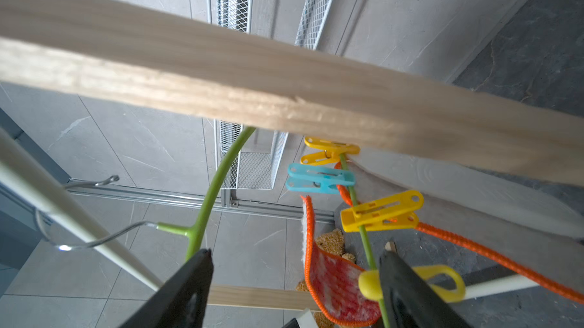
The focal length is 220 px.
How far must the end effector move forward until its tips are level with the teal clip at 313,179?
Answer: about 7.8 centimetres
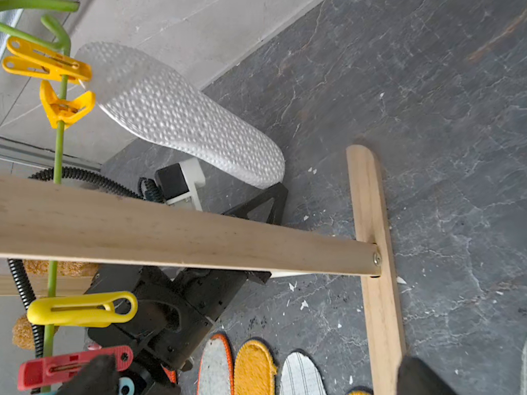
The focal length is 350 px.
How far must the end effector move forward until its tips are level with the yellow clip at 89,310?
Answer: about 7.6 centimetres
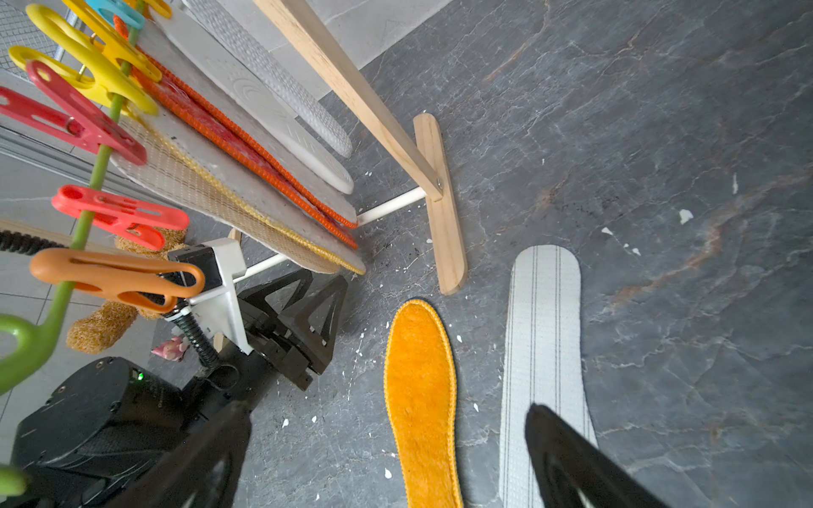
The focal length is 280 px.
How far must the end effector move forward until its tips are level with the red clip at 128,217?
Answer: about 7.3 centimetres
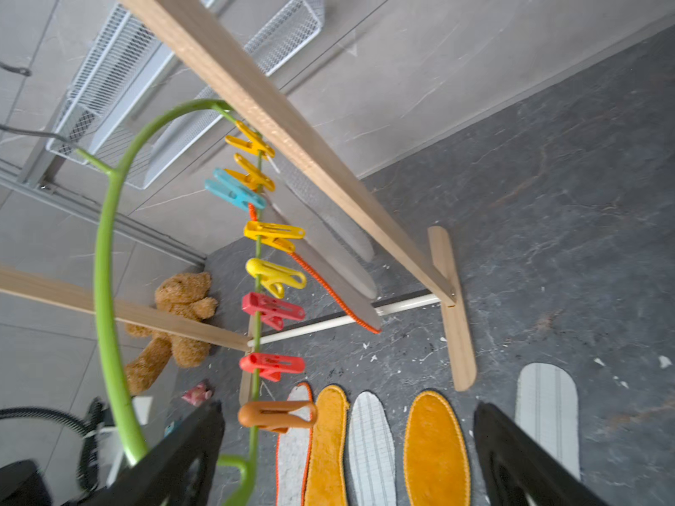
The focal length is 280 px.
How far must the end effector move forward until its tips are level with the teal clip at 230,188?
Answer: about 19.9 centimetres
